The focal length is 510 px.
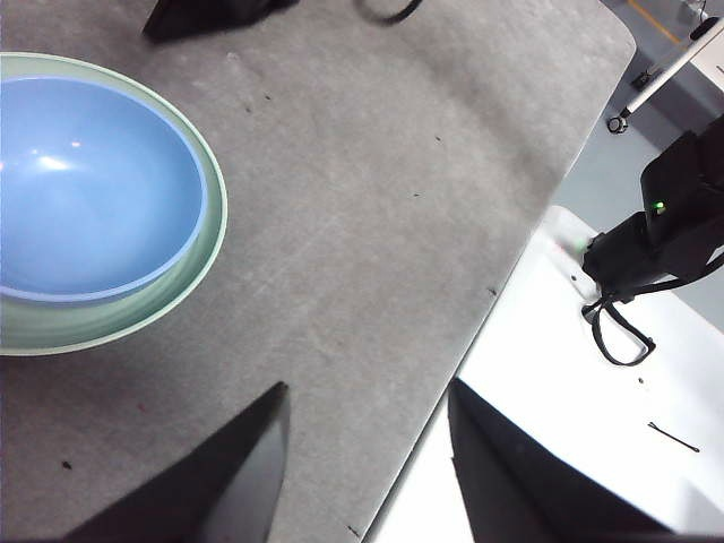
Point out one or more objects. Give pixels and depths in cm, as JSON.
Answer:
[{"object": "bowl", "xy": [91, 186], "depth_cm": 31.6}]

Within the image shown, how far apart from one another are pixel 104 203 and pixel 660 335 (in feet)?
1.594

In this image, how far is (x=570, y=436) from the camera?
397 millimetres

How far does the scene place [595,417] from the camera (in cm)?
41.6

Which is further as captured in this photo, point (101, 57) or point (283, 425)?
point (101, 57)

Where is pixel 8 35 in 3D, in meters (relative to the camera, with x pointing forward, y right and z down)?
(0.351, -0.249, -0.163)

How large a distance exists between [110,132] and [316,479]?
0.795 feet

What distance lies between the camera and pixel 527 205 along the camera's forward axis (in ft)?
1.651

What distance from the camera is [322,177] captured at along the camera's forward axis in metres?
0.410

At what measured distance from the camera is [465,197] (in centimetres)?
47.1

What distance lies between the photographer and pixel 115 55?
378 mm

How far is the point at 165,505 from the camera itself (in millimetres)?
73

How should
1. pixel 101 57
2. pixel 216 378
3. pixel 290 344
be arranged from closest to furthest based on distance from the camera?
pixel 216 378 → pixel 290 344 → pixel 101 57

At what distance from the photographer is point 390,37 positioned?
53.2 centimetres

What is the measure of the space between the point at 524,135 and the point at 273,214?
0.314 metres

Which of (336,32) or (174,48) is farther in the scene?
(336,32)

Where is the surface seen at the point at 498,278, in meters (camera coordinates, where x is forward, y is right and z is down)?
(0.442, 0.110, 0.006)

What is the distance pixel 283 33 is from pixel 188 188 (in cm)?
22.7
